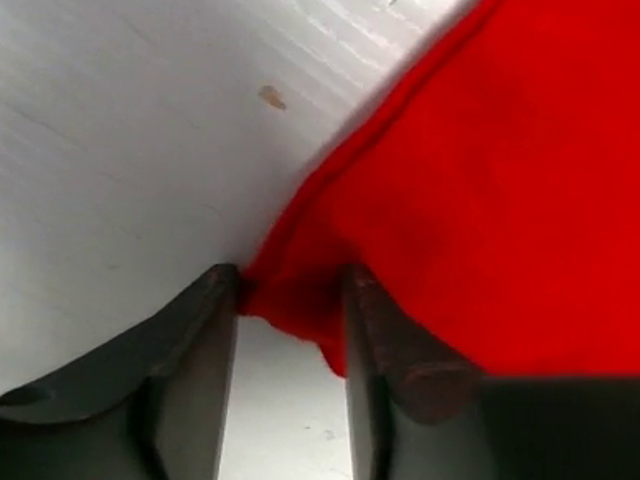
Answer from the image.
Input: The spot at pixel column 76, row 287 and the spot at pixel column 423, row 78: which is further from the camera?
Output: I think the spot at pixel column 76, row 287.
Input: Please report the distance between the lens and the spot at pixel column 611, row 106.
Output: 13.2 centimeters.
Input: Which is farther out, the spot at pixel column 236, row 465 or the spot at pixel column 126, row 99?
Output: The spot at pixel column 236, row 465, it's more distant.
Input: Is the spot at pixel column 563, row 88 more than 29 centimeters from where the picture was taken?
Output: no
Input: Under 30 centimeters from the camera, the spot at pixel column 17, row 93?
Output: yes
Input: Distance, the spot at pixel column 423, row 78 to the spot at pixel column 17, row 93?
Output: Looks like 7.6 centimeters.
